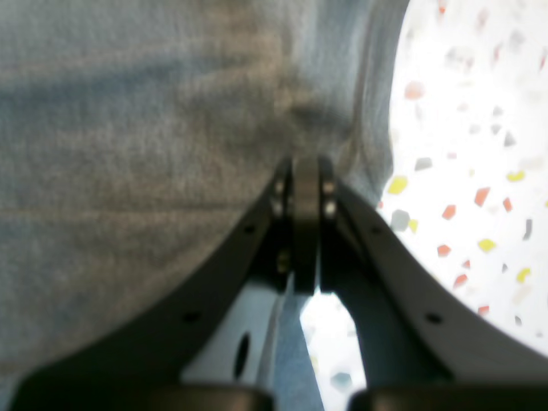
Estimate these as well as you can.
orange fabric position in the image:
Not in this picture
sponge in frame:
No
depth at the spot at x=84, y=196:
0.19 m
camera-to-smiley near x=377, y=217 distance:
Not in this picture
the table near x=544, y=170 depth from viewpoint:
0.18 m
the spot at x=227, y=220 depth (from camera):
0.19 m
